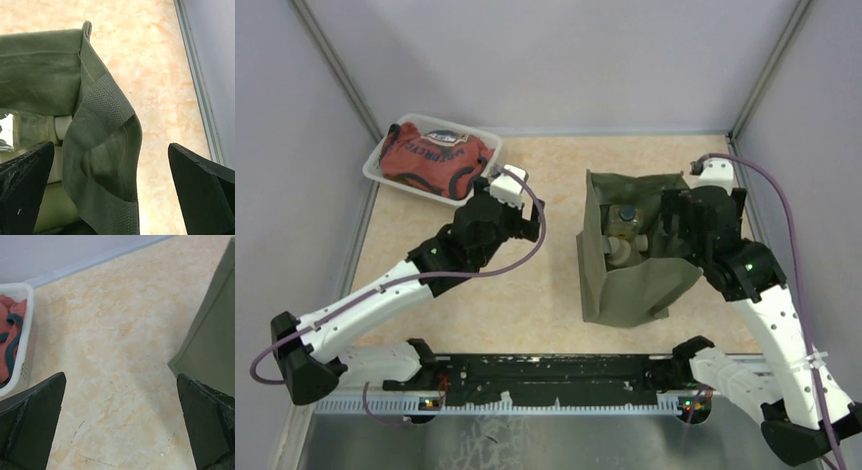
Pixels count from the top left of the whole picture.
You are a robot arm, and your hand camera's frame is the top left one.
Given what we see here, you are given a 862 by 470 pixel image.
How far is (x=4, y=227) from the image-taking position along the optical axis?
0.080 metres

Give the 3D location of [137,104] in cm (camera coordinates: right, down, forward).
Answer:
(4.7, -3.0, 46.2)

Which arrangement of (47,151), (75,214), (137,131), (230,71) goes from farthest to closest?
(230,71) > (75,214) > (137,131) > (47,151)

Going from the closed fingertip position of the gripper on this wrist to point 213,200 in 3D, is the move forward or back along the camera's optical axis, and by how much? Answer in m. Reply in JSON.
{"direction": "back", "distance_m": 0.065}

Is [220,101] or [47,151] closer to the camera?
[47,151]

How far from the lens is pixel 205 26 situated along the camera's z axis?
524 mm

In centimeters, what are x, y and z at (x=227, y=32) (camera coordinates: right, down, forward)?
(26.0, -19.9, 45.1)

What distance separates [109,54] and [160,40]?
0.485 ft

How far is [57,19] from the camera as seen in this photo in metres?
0.488

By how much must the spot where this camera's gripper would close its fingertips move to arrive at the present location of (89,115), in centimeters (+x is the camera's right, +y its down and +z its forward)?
(-2.1, -2.3, 2.8)

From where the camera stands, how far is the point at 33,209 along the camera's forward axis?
11.1 centimetres

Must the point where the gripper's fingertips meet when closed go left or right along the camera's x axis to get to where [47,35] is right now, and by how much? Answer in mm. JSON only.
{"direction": "left", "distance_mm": 50}

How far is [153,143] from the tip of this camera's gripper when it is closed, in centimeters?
31.2

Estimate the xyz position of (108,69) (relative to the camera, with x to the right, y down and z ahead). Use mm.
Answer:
(-21, -119, 474)

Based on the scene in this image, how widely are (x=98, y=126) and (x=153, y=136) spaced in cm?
28.9

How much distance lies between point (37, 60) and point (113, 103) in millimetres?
88

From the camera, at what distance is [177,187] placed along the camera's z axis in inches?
5.09

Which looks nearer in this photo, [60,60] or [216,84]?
[60,60]

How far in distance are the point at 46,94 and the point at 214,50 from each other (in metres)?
0.444

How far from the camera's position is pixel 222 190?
0.077m

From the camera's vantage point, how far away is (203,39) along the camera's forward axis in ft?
1.758

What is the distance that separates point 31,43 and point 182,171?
0.491ft

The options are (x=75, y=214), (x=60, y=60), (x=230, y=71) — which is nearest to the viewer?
(x=60, y=60)

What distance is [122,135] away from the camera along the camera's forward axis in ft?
0.599

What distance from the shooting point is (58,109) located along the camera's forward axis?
0.332 metres

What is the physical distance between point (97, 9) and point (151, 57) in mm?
197

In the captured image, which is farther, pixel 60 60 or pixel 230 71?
pixel 230 71
